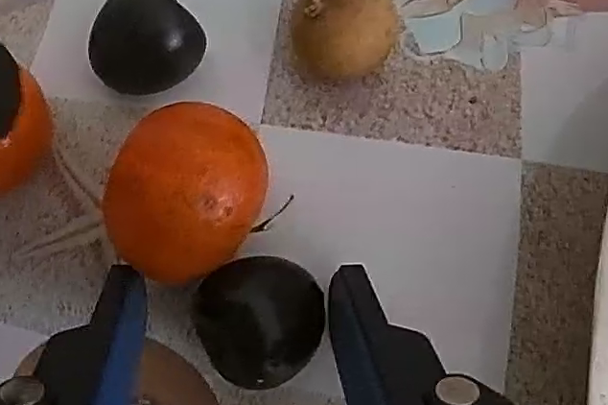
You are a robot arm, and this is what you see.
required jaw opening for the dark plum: 1.0 inches
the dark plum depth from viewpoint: 4.2 inches
